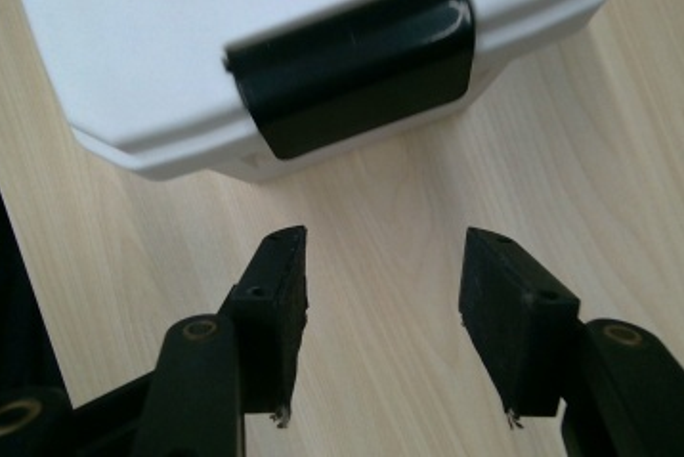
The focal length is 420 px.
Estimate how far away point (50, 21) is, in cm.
11.8
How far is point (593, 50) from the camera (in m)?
0.25
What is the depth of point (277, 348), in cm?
7.4
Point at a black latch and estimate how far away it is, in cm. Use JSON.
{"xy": [360, 71], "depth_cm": 11.5}
